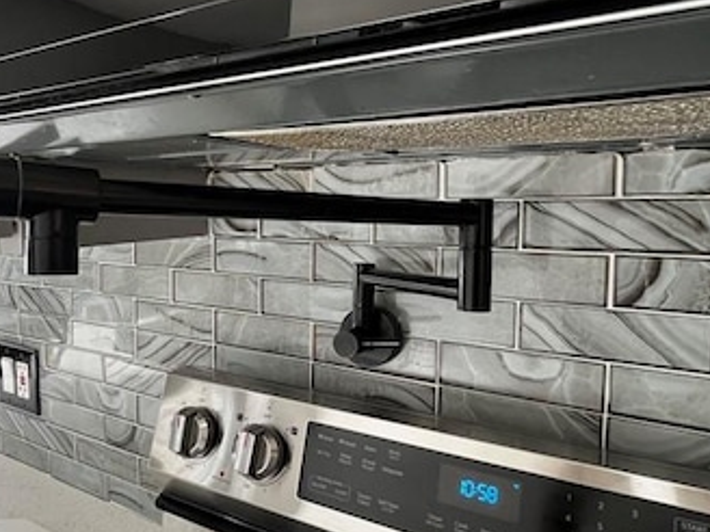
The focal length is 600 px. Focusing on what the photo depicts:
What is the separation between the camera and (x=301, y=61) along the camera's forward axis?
295 mm

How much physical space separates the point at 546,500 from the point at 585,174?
0.33 metres

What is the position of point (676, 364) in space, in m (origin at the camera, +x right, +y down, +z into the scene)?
(0.30, 0.09, 0.66)

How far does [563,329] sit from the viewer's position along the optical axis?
0.70m

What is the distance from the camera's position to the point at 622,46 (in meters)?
0.25

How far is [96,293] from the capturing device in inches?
42.1

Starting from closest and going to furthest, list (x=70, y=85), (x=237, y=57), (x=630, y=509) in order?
(x=237, y=57)
(x=70, y=85)
(x=630, y=509)

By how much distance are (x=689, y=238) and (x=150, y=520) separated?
0.92 meters

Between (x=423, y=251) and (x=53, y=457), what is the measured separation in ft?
2.98

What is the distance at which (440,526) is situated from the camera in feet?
2.22

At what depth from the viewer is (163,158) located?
746 mm

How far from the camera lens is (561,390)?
707mm

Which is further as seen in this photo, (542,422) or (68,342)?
(68,342)

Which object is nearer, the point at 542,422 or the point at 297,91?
the point at 297,91

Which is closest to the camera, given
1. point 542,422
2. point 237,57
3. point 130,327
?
point 237,57

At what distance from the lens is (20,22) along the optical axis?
0.42 meters

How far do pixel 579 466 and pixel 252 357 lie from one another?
0.45 m

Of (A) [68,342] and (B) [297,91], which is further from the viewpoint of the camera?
(A) [68,342]

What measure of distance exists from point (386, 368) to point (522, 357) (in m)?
0.17

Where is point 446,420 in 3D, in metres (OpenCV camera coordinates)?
(0.10, 0.18, 0.74)

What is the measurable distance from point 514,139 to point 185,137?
0.91 ft

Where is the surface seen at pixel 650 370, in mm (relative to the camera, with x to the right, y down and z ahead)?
(283, 103, 667)

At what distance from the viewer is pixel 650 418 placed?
0.67 meters
